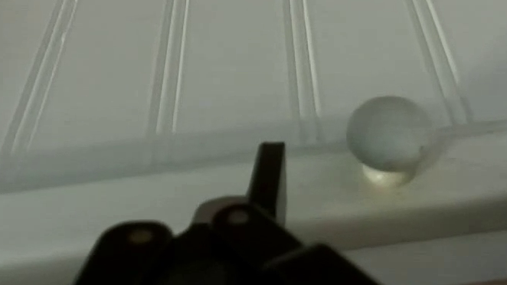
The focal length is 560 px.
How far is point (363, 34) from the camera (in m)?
0.244
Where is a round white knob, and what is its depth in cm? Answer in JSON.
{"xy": [391, 136], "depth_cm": 16.9}
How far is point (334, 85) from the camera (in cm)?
22.3
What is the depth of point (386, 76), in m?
0.225
